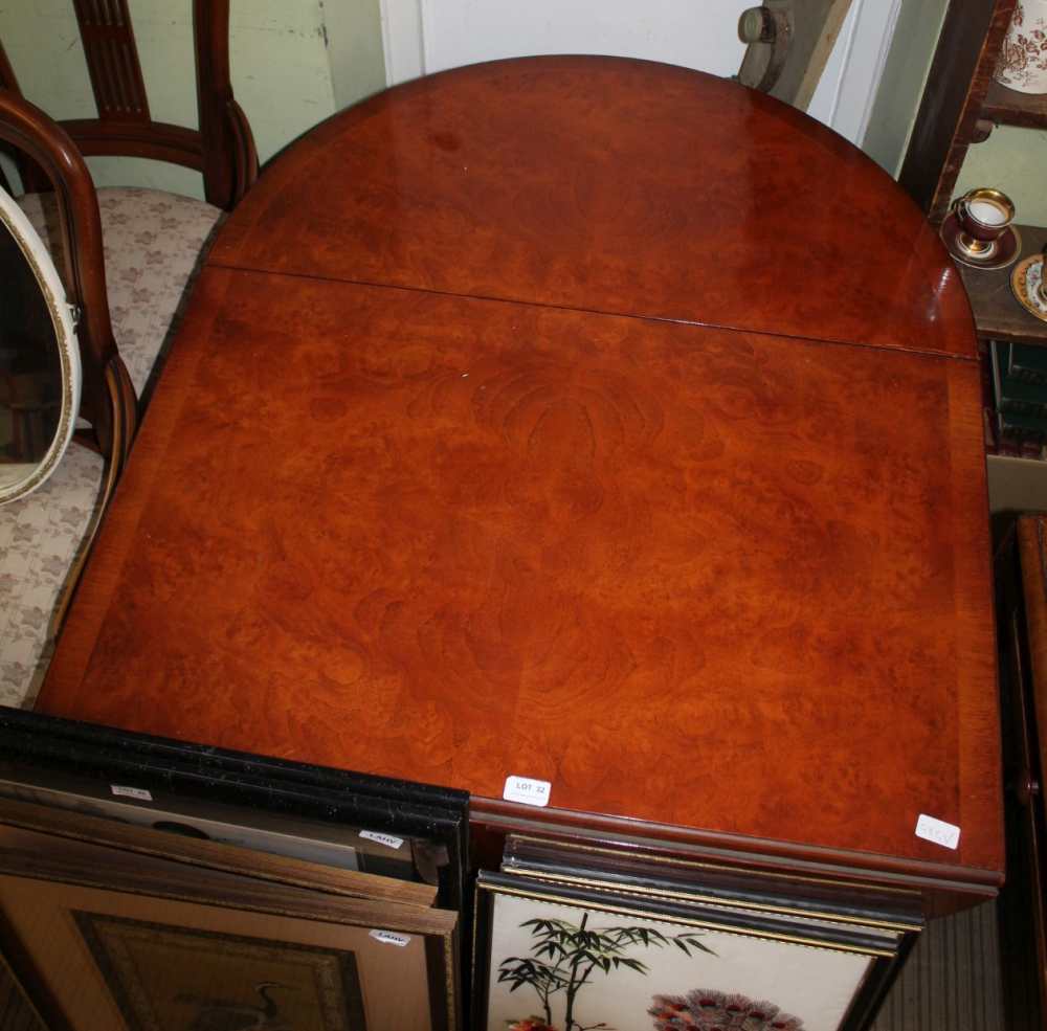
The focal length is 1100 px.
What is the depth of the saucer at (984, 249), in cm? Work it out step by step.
Endpoints: (940, 233), (1019, 245)
Actual span ≈ 12.5 cm
Apparent span = sqrt((1019 - 940)^2 + (245 - 233)^2) = 80 px
Distance from the camera = focal length * actual span / apparent span = 1100 * 12.5 / 80 = 171.9 cm
